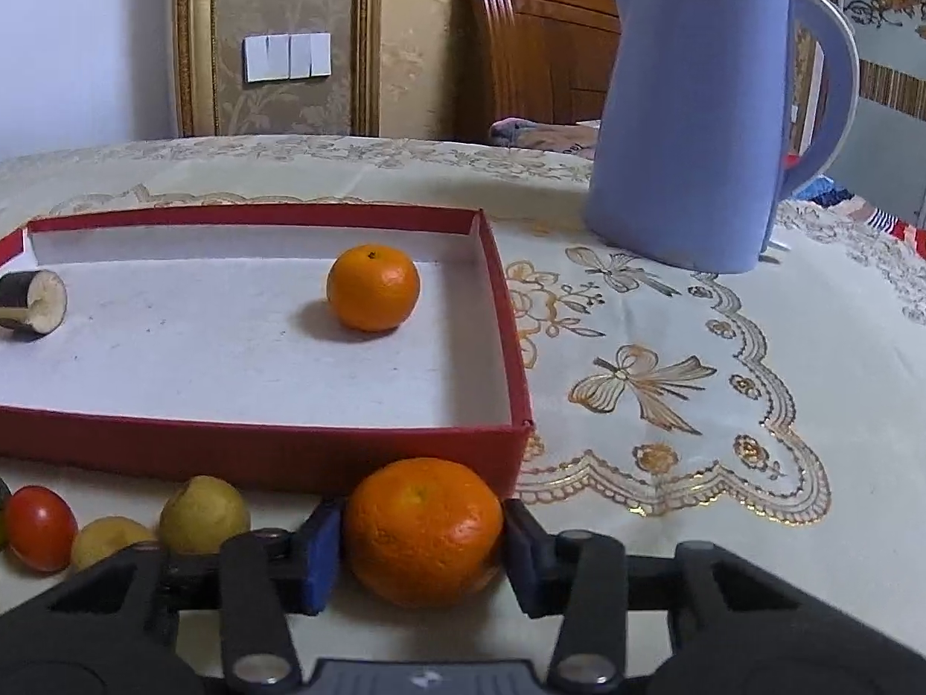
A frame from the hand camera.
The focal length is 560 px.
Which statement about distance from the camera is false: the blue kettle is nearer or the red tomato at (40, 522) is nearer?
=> The blue kettle is nearer
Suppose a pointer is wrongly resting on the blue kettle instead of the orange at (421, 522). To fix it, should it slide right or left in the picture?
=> Left
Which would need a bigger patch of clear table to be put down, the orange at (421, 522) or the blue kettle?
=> The blue kettle
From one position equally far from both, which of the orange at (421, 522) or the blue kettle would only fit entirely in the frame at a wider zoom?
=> The blue kettle
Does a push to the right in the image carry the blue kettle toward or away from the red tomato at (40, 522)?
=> Away from
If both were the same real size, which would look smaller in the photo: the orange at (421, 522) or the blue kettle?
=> The blue kettle
